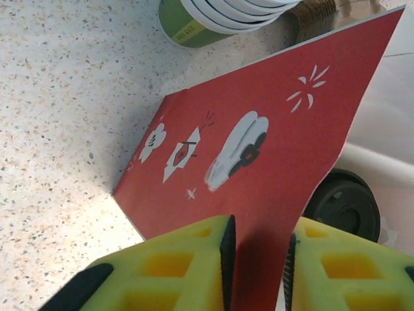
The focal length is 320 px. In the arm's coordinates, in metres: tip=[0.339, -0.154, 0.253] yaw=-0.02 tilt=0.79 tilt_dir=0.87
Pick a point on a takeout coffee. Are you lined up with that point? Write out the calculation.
Takeout coffee: at (347, 205)
Where the gripper would land if it went straight down: (252, 229)
Offset right in the image ~ 0.147 m
Offset up in the image ~ -0.019 m, ignoring height (the point only appears above the landing spot because of the viewpoint)
Image right, in the arm's axes = (cos(yaw), sin(yaw)) = (cos(-0.02), sin(-0.02)) = (1.000, -0.020)
Image up, in the arm's axes = (-sin(yaw), cos(yaw)) = (0.020, 1.000)
Move = offset right * image right + offset up * image up = 0.147 * (1.000, -0.020) + (-0.019) * (0.020, 1.000) = (0.147, -0.022) m
Goal = tip + move = (0.339, -0.154) + (0.147, -0.022) = (0.486, -0.176) m
Distance to move = sqrt(0.147**2 + (-0.022)**2) = 0.149 m
Lined up (within 0.02 m)? 0.149 >= 0.02, so no
